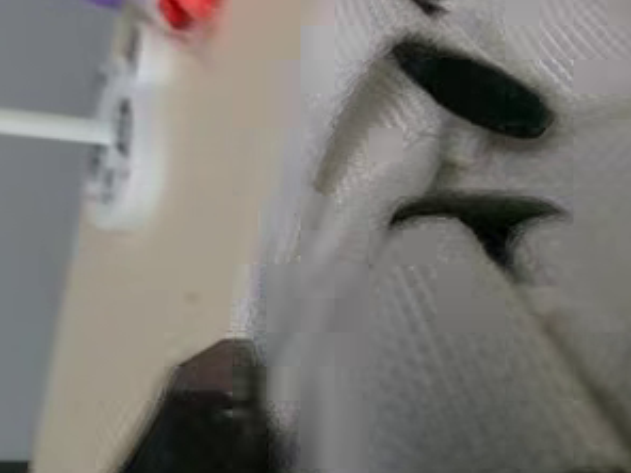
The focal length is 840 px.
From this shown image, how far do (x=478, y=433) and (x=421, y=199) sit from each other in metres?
0.02

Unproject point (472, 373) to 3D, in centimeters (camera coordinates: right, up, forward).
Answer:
(1.1, -1.0, 5.9)

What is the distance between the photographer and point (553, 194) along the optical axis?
0.07m

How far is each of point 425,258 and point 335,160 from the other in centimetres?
1.9

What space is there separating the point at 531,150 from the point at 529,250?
0.049ft

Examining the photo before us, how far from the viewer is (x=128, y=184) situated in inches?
17.94

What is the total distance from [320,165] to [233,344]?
21 mm

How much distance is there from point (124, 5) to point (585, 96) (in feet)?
1.10

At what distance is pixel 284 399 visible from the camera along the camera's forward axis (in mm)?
71

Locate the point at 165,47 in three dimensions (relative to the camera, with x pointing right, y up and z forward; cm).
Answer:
(-7.6, 9.5, 42.6)

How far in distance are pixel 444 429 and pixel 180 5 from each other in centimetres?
31.5

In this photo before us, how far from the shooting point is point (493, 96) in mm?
81

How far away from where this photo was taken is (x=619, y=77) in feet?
0.27

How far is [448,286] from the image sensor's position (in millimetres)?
63

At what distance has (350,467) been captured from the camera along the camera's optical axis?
0.06 metres

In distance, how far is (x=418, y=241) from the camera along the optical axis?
0.221 feet

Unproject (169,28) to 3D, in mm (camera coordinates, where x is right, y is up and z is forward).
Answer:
(-67, 94, 384)

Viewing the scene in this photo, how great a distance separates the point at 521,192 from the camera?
7.6cm
